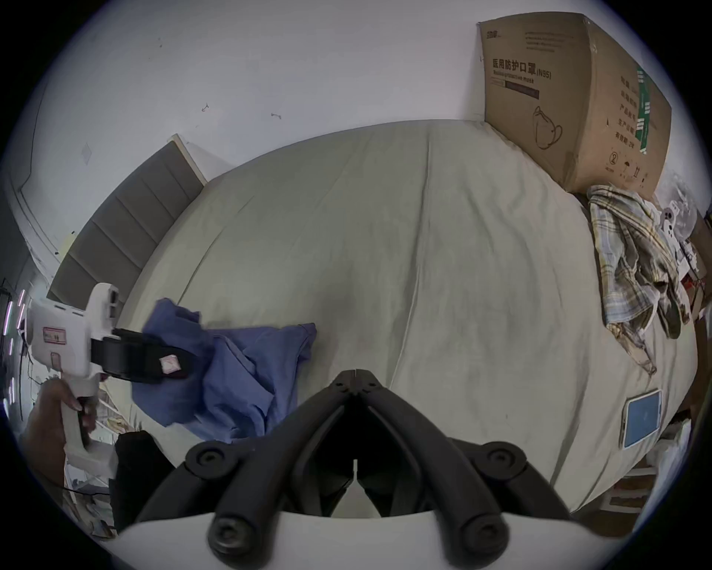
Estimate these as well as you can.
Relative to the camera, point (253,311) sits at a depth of 11.9 in.
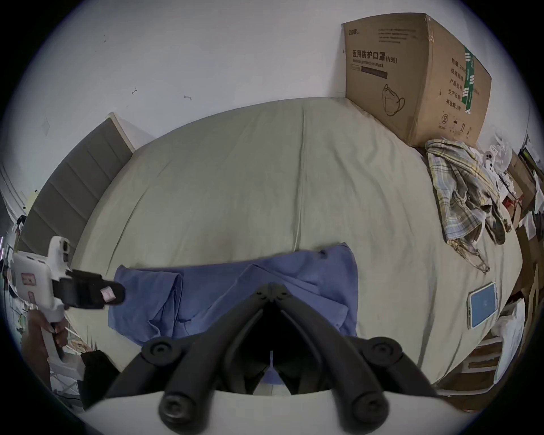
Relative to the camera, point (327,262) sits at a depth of 8.4 in.
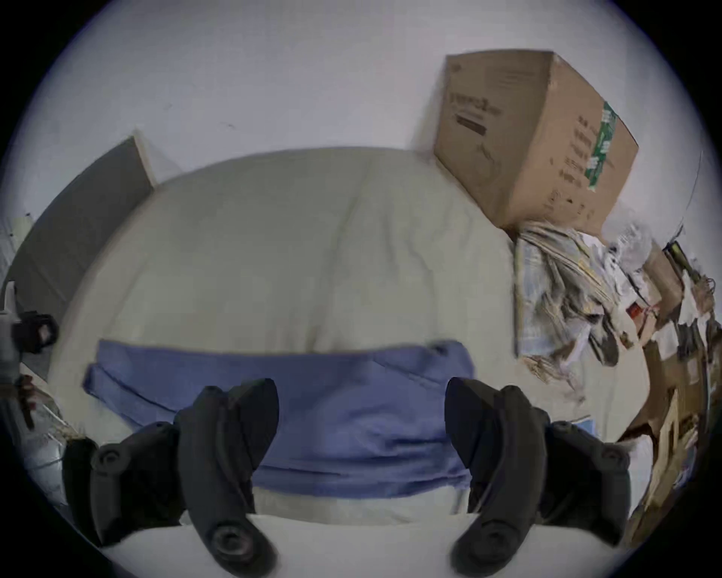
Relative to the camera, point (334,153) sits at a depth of 29.9 in.
